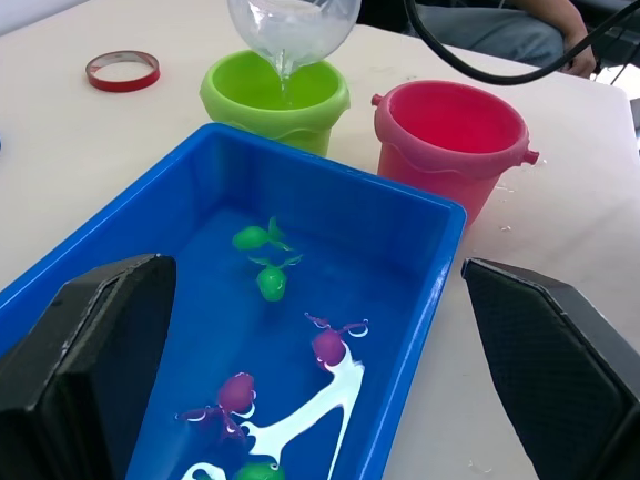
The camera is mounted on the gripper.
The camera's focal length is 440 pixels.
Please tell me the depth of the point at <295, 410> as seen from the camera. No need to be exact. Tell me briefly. The camera is 23 cm from the point at <295, 410>.
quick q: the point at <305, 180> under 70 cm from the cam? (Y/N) Y
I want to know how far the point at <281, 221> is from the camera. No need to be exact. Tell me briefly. That's 32 cm.
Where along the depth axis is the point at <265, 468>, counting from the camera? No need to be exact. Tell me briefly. Roughly 21 cm.
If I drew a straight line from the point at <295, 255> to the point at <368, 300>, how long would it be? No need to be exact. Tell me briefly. 6 cm or so.
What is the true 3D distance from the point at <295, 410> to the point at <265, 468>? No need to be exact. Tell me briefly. It's about 3 cm.
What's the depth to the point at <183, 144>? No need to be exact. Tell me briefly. Maybe 29 cm.
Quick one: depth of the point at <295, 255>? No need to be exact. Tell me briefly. 32 cm or so.
